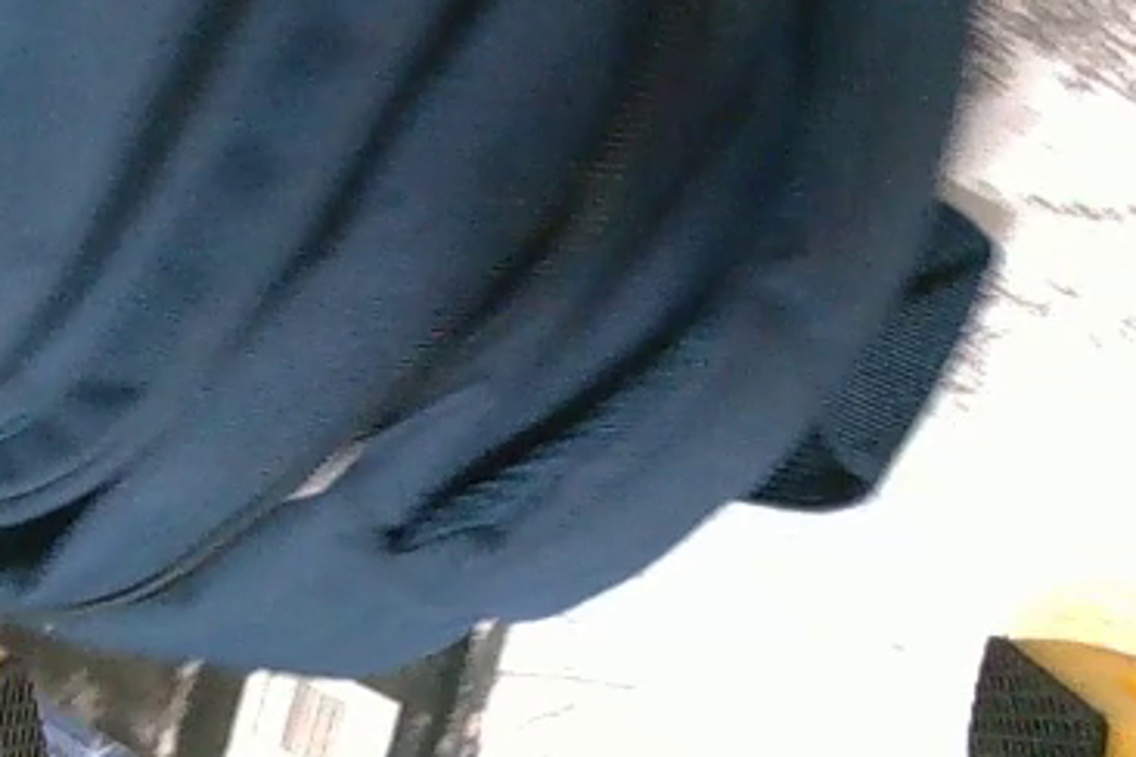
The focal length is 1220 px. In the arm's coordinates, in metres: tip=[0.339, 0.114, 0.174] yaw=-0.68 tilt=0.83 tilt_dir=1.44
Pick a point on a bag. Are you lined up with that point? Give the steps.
Bag: pixel (237, 41)
Where the gripper would land if it went straight down: (919, 598)
Offset right in the image ≈ -0.054 m
Offset up in the image ≈ 0.078 m
Image right, in the arm's axes = (cos(yaw), sin(yaw)) = (cos(-0.68), sin(-0.68)) = (0.778, -0.629)
Image up, in the arm's axes = (-sin(yaw), cos(yaw)) = (0.629, 0.778)
Move = offset right · image right + offset up · image up = -0.054 · (0.778, -0.629) + 0.078 · (0.629, 0.778) = (0.007, 0.095) m
Goal = tip + move = (0.339, 0.114) + (0.007, 0.095) = (0.346, 0.209) m
Distance to move = √(0.007² + 0.095²) = 0.095 m
Lined up (within 0.02 m)? 0.095 ≥ 0.02, so no
